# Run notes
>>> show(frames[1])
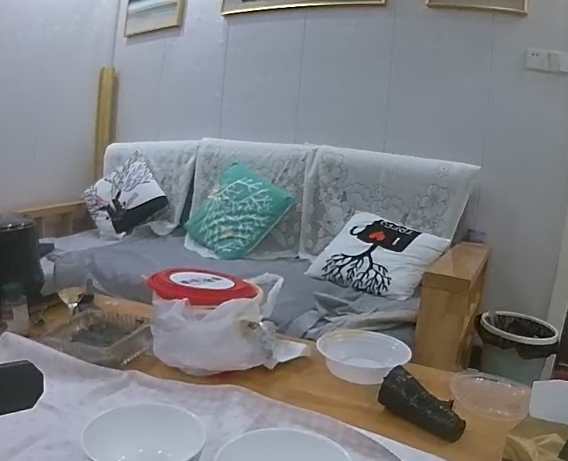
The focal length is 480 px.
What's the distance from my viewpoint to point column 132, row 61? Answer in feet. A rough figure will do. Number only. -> 8
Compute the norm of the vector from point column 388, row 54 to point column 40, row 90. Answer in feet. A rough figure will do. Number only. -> 5
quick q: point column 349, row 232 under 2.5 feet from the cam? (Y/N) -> N
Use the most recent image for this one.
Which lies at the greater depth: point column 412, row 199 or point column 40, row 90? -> point column 40, row 90
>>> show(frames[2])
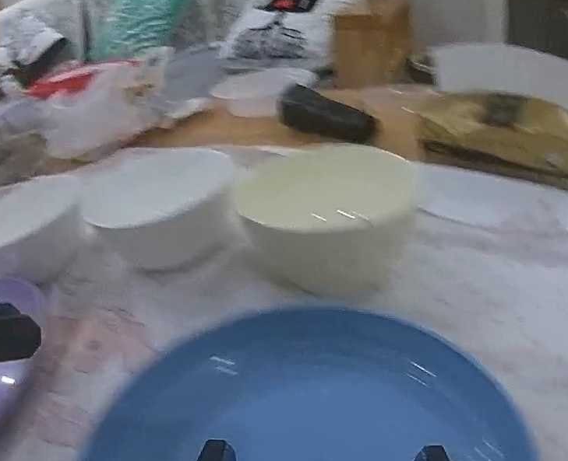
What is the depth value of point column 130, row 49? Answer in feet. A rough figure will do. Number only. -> 6
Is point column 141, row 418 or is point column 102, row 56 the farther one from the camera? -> point column 102, row 56
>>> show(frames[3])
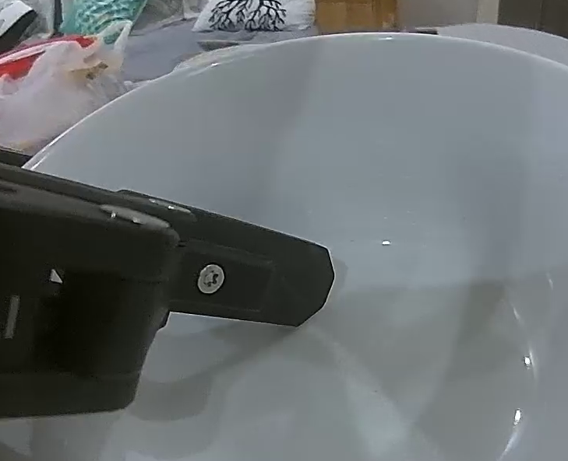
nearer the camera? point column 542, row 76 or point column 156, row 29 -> point column 542, row 76
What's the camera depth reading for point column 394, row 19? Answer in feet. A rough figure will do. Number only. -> 5
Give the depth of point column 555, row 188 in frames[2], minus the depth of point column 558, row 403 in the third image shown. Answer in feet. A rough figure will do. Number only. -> 1
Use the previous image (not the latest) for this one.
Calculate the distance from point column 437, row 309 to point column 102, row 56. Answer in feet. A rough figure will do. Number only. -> 6
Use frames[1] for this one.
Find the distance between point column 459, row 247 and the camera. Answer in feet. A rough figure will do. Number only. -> 5
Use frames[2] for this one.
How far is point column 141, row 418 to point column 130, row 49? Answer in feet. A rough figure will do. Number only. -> 6
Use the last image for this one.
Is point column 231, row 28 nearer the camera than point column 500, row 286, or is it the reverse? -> point column 500, row 286
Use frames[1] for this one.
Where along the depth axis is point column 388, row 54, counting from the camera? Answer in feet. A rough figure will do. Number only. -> 6
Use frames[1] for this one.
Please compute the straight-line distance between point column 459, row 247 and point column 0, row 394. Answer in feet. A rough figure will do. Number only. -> 5
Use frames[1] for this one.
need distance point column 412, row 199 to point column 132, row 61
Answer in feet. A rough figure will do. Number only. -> 6
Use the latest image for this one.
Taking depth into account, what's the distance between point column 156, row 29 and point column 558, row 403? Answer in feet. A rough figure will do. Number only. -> 6
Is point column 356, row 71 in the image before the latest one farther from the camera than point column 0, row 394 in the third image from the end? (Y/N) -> Y
